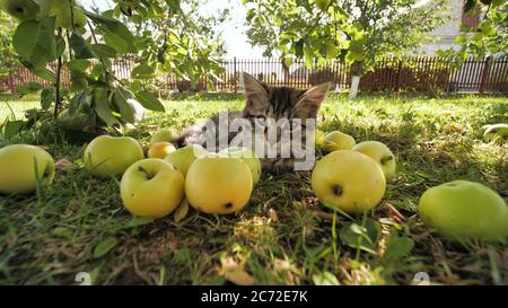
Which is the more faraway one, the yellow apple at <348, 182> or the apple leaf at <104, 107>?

apple leaf

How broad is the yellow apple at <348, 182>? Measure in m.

0.068

